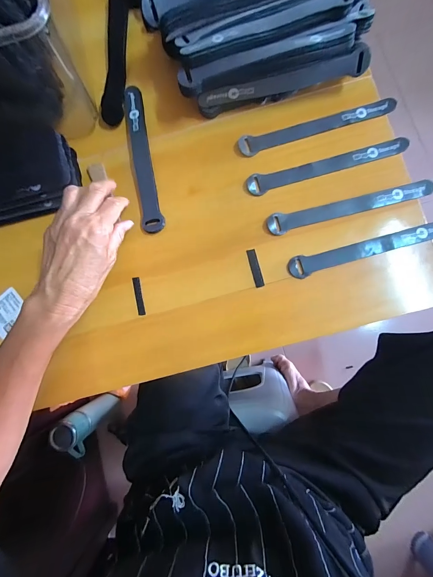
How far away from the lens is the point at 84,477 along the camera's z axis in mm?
685

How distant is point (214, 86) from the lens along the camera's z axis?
1.032 ft

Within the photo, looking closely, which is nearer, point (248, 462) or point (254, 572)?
point (254, 572)

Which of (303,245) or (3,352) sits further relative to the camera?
(303,245)

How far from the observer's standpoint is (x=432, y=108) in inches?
42.47

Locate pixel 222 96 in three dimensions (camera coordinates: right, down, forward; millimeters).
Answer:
(8, -233, 329)

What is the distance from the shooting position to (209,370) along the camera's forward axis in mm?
436

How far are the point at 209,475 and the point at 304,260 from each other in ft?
0.91

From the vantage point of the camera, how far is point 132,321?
327 mm

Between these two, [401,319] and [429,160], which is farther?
[401,319]

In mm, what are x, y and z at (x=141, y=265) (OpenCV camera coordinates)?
(-92, -28, 336)

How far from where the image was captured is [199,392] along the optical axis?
417 millimetres

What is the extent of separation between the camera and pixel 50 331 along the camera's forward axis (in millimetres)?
255

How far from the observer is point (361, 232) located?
32.1 cm

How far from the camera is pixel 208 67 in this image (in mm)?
305

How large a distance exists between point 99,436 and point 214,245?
77.2cm

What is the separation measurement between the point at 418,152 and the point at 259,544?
1490 millimetres

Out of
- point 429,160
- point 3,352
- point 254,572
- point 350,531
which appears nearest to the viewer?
point 254,572

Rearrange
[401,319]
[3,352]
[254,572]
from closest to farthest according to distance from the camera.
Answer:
[254,572] < [3,352] < [401,319]

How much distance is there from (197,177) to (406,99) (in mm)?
1302

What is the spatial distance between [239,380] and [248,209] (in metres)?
0.57

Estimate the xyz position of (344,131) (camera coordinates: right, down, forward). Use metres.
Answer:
(0.161, -0.196, 0.340)

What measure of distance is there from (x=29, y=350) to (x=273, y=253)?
27.1 cm
